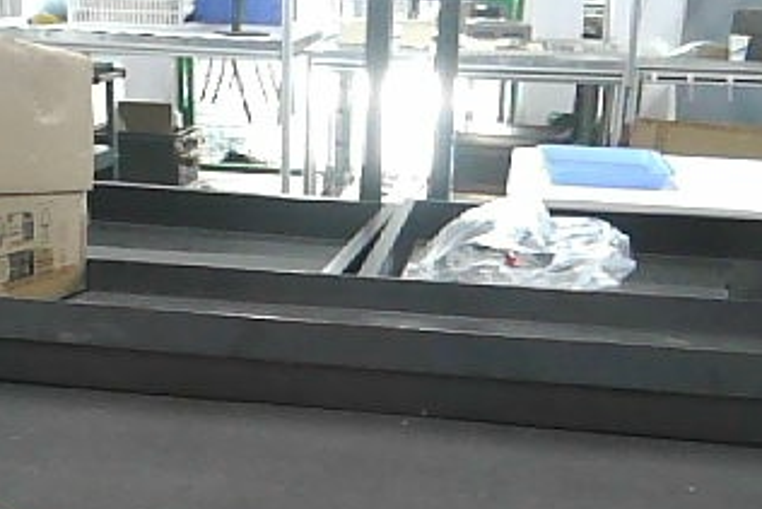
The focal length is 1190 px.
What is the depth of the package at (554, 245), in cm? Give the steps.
Physical size ≈ 27.3 cm
Endpoints: (435, 237), (627, 250)
Size in pixels = √((627 − 435)² + (250 − 237)²) = 192 px
Depth = focal length × physical size / size in pixels = 1190 × 27.3 / 192 = 169.2 cm
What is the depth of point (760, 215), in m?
1.956
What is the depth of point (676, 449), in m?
0.937
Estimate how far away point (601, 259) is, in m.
1.651
